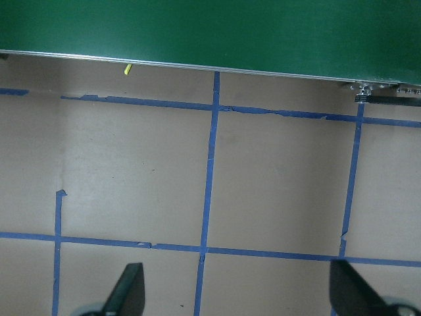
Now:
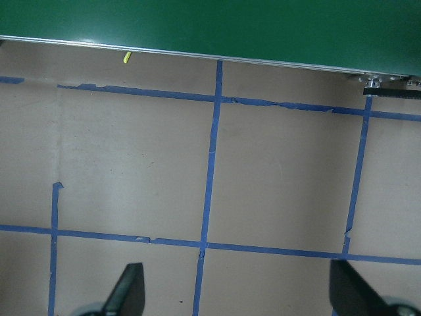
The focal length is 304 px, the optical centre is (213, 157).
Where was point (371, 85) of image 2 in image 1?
[362, 93]
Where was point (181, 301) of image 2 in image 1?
[182, 306]
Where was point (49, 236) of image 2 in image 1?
[53, 242]
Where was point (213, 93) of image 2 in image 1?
[211, 102]
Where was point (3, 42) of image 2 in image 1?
[8, 56]
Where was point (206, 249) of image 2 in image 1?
[206, 253]
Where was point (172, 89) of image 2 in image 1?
[171, 99]
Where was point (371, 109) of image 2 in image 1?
[364, 116]
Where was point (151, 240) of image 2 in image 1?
[152, 245]
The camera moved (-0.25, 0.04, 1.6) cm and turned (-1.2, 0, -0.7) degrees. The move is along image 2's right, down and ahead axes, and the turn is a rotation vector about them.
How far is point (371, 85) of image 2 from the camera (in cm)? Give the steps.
Same point in image 1: (362, 93)
Lens distortion: small
With the camera's turn undone = (362, 93) rotated by (1.2, 0, 0.7) degrees = (363, 88)
Shift in x = 363 - 371 = -8 px, too small to triangulate
Depth by eye: about 44.5 cm
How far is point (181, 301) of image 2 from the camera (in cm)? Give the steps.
Same point in image 1: (182, 306)
Lens distortion: small
With the camera's turn undone = (182, 306) rotated by (1.2, 0, 0.7) degrees = (181, 298)
Shift in y = 298 - 301 = -3 px, too small to triangulate
Depth by eye: about 52.3 cm
